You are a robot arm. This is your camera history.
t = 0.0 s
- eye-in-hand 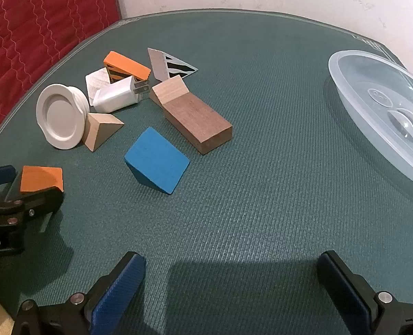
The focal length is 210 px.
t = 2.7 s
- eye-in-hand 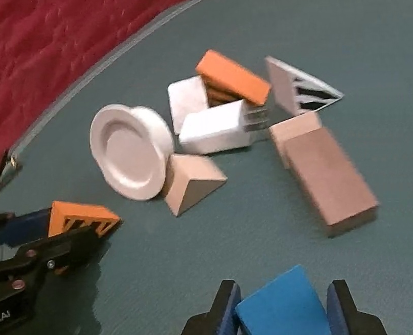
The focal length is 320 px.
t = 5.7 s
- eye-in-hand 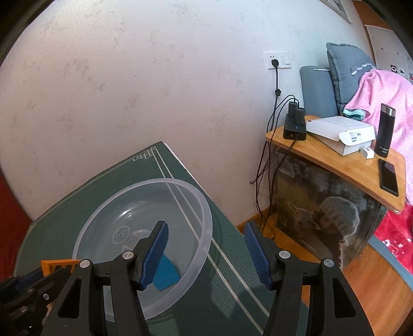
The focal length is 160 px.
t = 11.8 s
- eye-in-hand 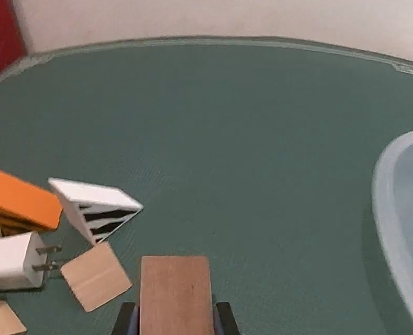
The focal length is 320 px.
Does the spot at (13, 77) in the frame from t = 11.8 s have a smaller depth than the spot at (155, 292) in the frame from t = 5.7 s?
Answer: No.
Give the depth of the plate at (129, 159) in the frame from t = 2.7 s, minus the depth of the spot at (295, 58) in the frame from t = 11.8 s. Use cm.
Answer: -19.7
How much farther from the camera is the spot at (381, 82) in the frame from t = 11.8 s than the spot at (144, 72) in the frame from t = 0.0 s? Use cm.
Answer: 11.9
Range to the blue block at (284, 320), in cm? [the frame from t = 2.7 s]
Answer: 9.7
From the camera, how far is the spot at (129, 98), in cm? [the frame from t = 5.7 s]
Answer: 42.1
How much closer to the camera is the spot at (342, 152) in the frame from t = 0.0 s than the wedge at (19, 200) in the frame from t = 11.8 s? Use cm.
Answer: 4.3
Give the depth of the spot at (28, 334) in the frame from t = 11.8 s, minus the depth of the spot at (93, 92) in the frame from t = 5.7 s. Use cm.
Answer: -22.4
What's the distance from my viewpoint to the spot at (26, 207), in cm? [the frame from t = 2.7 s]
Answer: 26.5
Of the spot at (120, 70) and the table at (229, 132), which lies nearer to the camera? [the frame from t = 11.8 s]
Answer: table at (229, 132)
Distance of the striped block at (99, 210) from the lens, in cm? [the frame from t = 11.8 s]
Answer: 17.2
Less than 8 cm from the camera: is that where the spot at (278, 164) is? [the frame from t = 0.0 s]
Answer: No.
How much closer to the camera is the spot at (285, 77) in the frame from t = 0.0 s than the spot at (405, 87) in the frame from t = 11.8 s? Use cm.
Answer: 13.4
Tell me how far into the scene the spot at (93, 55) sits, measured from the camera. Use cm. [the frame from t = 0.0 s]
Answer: 33.1
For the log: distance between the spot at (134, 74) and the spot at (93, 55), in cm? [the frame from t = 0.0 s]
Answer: 21.7
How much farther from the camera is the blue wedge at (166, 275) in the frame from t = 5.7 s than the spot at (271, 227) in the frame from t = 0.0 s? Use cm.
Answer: 3.0
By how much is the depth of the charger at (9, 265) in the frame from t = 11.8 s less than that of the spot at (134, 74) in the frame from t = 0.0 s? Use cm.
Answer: 7.0
